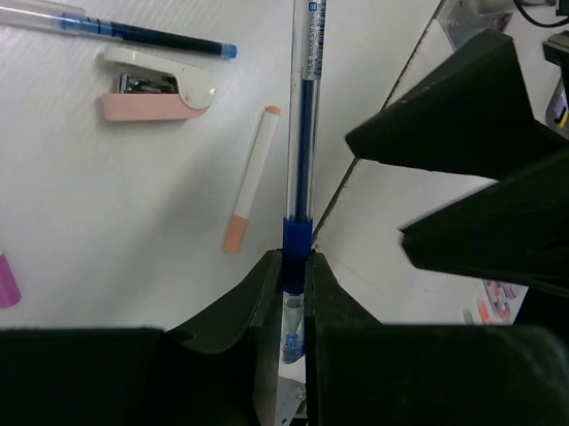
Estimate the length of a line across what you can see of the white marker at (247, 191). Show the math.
Physical size ≈ 12.5 cm
Opposite edges: (229, 253), (273, 106)
Size in the image = √((273 - 229)² + (253 - 106)²) = 153 px
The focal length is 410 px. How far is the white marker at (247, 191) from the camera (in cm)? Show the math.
Depth = focal length · physical size / size in the image = 410 · 12.5 / 153 = 33.5 cm
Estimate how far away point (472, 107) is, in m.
0.17
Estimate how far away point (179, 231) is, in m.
0.30
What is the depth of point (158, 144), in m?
0.28
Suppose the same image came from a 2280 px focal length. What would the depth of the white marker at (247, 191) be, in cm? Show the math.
Depth = focal length · physical size / size in the image = 2280 · 12.5 / 153 = 186.3 cm
